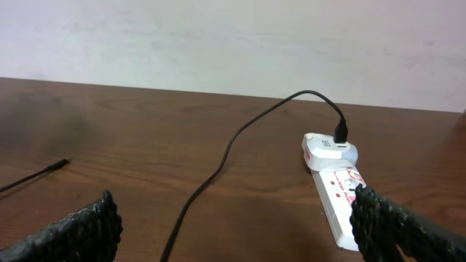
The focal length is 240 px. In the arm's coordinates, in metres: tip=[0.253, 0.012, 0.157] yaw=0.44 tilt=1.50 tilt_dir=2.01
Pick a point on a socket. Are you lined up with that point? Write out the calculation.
Socket: at (338, 200)
Going straight down, the gripper lands: below the image
Gap right in the image ≈ 0.137 m
Gap up in the image ≈ 0.146 m
Image right, in the arm's axes = (cos(yaw), sin(yaw)) = (cos(0.44), sin(0.44)) = (0.905, 0.426)
Image up, in the arm's axes = (-sin(yaw), cos(yaw)) = (-0.426, 0.905)
Move = gap right × image right + gap up × image up = 0.137 × (0.905, 0.426) + 0.146 × (-0.426, 0.905) = (0.062, 0.190) m
Target = tip + move = (0.253, 0.012) + (0.062, 0.190) = (0.315, 0.202) m
Length of the move = √(0.062² + 0.190²) = 0.200 m
Lined up (within 0.02 m)? 0.200 ≥ 0.02, so no
